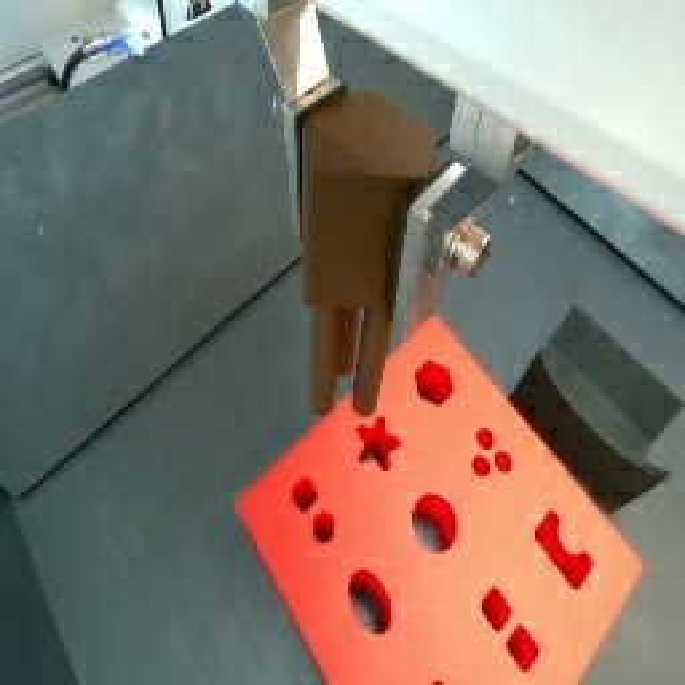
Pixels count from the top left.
**Question:** Is it more than 0.2 metres from the camera to the red block at (x=442, y=536)?
A: Yes B: No
**Answer:** A

**Question:** Measure how far point (x=234, y=523) and the red block at (x=442, y=536) are from each other.
A: 0.367 metres B: 0.182 metres C: 0.743 metres
**Answer:** B

**Question:** How far is point (x=474, y=573) from me, looking through this camera?
A: 0.314 metres B: 0.760 metres C: 1.183 metres D: 0.489 metres
**Answer:** A

